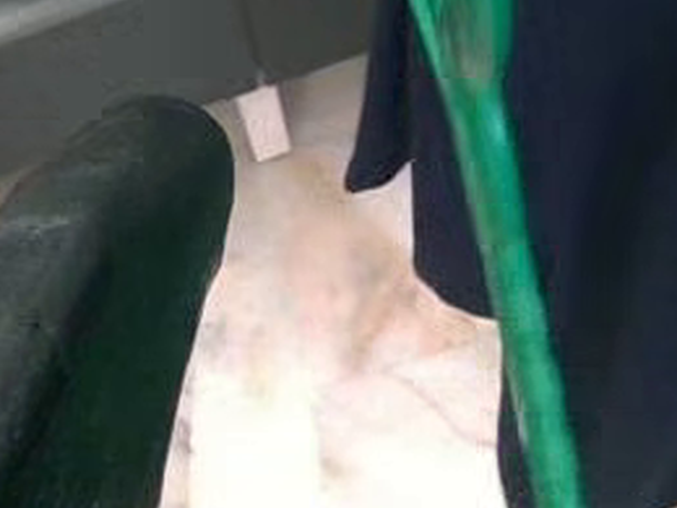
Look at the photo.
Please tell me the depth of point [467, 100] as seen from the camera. 9.3 centimeters.
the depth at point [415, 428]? 93.0 centimeters.
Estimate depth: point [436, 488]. 90.1 centimeters.
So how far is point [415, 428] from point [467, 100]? 85.5 centimeters.
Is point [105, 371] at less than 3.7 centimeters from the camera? Nope.
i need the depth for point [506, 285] 11.0 centimeters.
